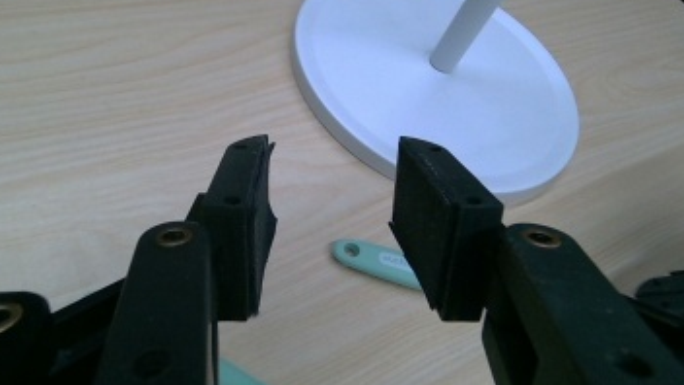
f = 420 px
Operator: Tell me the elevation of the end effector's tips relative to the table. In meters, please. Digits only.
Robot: 0.101
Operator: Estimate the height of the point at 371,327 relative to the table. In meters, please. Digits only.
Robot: 0.000
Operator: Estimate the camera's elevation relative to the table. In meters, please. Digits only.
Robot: 0.191
